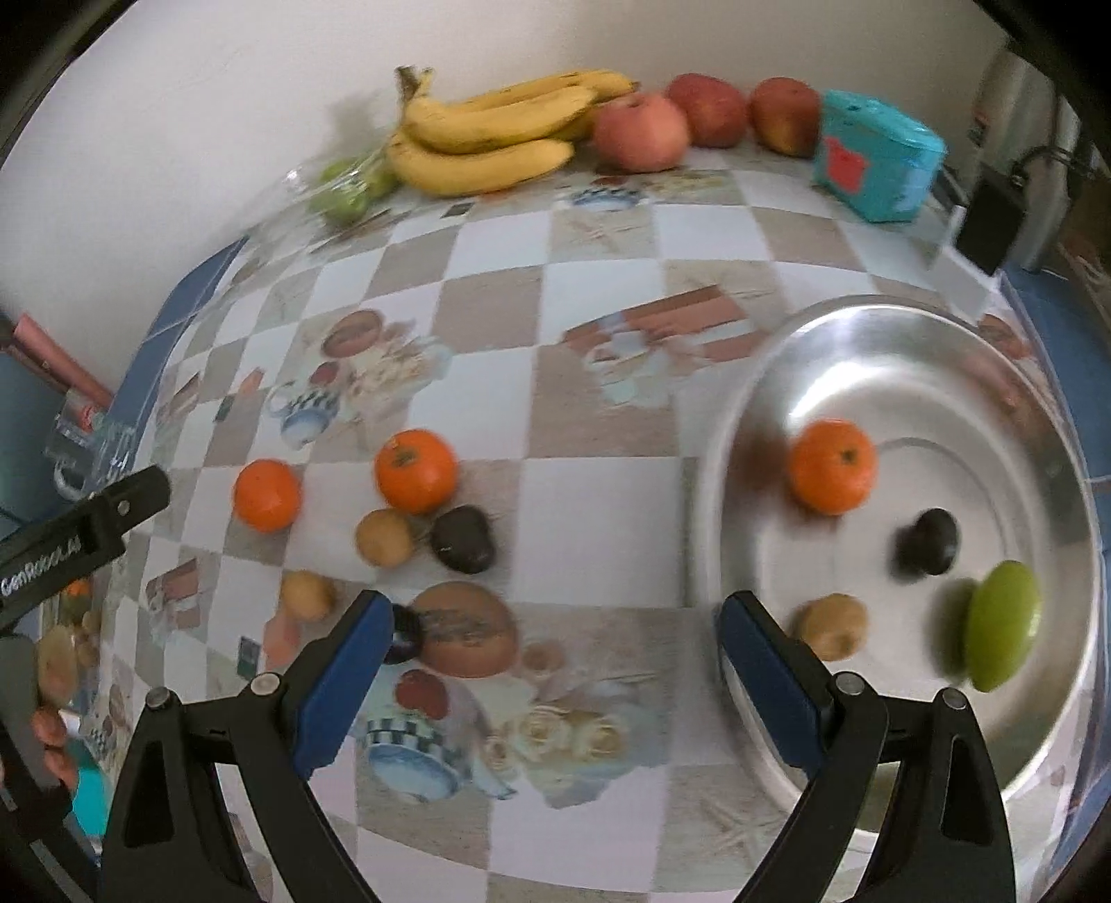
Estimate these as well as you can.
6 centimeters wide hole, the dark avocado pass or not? yes
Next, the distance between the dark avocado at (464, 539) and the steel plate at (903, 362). roughly 21.9 centimeters
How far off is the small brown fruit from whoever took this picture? roughly 16.2 centimeters
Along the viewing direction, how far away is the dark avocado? roughly 15.7 centimeters
